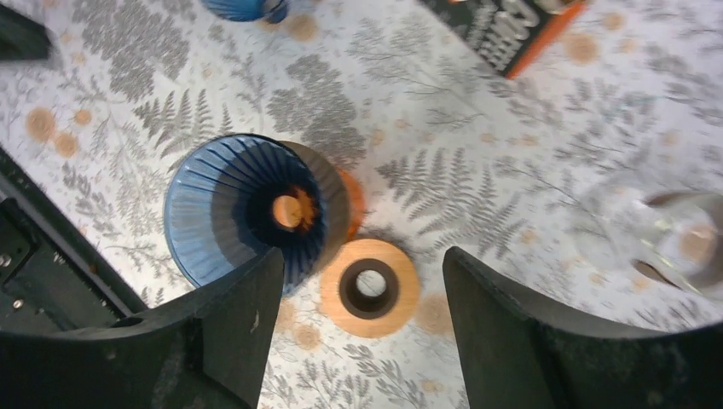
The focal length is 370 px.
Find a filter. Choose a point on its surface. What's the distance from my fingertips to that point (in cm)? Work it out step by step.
Where the fingertips would meet: pixel (362, 254), depth: about 14.9 cm
Filter: pixel (257, 198), depth: about 25.8 cm
Ahead = object depth - fingertip depth = 25.8 - 14.9 = 10.9 cm
Right of the fingertips: about -7.5 cm
Down from the fingertips: about -2.6 cm
Total distance = sqrt(ahead^2 + right^2 + down^2) = sqrt(10.9^2 + (-7.5)^2 + (-2.6)^2) = 13.5 cm
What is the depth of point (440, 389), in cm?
38.8
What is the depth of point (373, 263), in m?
0.370
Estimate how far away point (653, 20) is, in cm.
35.1
